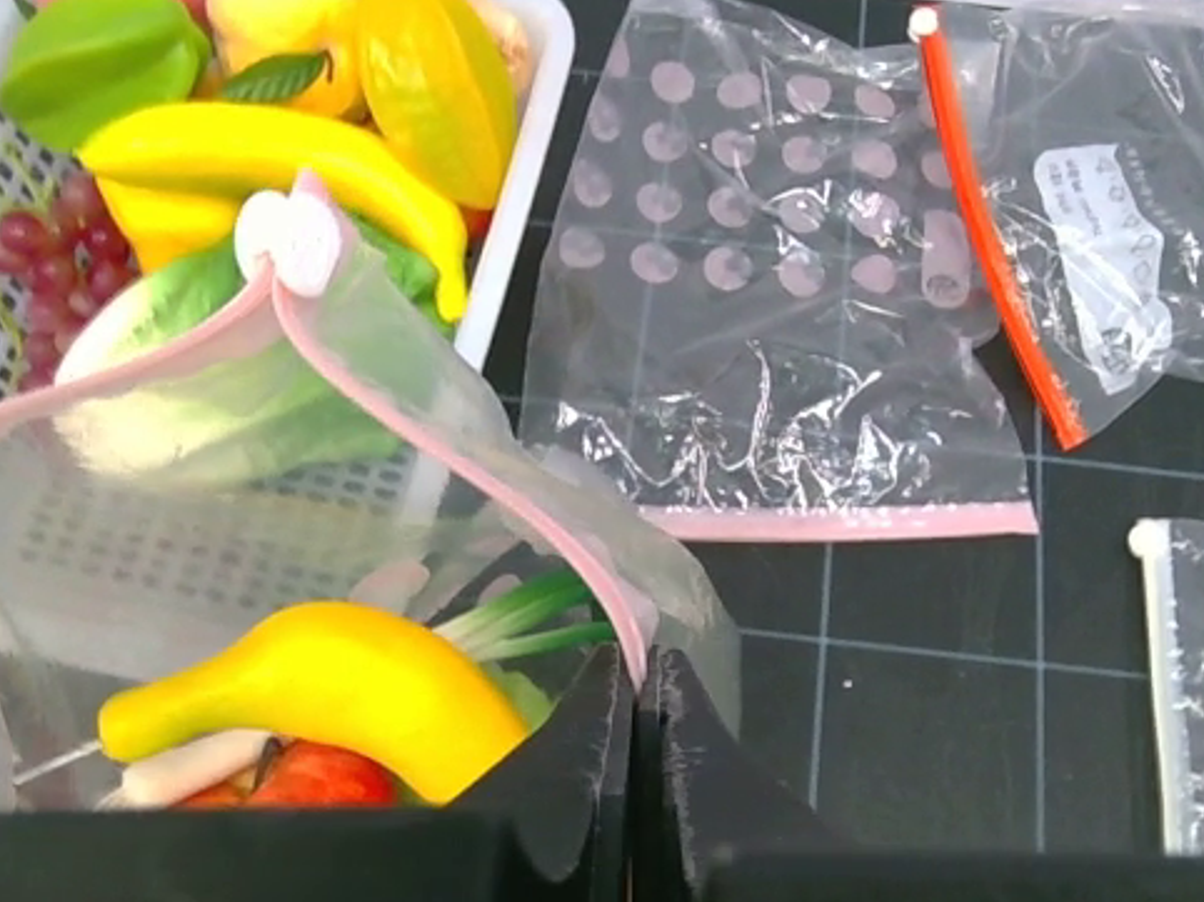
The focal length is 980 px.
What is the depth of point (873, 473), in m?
0.48
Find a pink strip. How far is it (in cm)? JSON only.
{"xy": [860, 525], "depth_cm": 47.8}
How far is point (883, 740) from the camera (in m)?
0.45
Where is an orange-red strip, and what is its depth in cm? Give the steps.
Location: (1047, 388)
Edges: (921, 38), (1070, 446)
Size in the image = √((1070 − 921)² + (446 − 38)²) = 434 px
Actual size ≈ 23.8 cm
Distance from the camera = focal length × actual size / size in the image = 980 × 23.8 / 434 = 53.7 cm
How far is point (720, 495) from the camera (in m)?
0.48
